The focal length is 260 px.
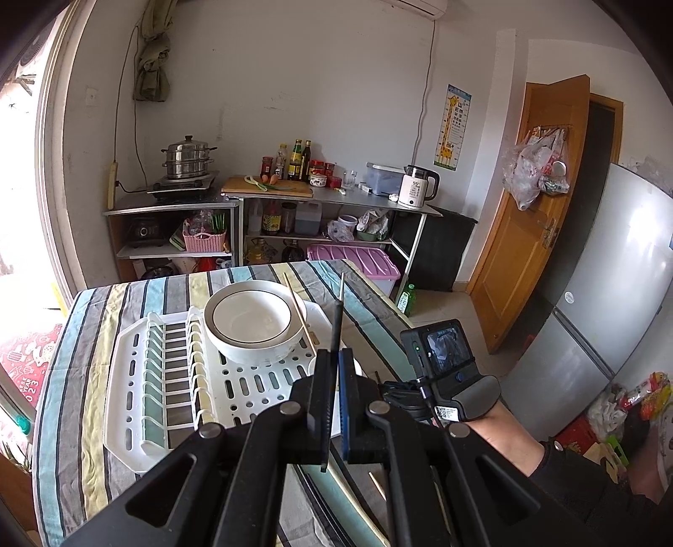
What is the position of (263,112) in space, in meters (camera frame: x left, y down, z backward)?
(0.412, -1.048, -1.240)

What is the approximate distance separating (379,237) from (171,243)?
1.310 m

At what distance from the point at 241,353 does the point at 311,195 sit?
101.3 centimetres

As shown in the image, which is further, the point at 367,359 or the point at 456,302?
the point at 456,302

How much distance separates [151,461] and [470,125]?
93.90 inches

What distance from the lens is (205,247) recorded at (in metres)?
1.161

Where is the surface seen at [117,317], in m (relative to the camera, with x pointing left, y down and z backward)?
(0.429, 0.055, -0.383)

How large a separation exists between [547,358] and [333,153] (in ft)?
5.549

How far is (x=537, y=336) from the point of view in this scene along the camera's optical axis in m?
0.984

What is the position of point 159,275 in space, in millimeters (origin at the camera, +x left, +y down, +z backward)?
(995, -78, -1248)

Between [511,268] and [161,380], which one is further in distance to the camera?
[511,268]

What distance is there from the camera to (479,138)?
63.05 inches

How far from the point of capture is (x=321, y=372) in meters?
0.099

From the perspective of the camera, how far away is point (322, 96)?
126.0 centimetres

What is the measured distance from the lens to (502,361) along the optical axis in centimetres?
146.2

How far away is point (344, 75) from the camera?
1.203m

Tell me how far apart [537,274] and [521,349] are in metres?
0.751

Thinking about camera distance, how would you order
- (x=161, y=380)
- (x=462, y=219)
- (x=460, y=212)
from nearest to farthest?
(x=161, y=380), (x=462, y=219), (x=460, y=212)

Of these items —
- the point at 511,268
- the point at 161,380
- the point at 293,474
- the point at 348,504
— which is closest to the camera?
the point at 348,504

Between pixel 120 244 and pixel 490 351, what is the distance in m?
2.398

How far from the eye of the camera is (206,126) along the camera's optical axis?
118.3 cm

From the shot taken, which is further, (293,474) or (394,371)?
(394,371)

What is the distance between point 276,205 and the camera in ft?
4.733
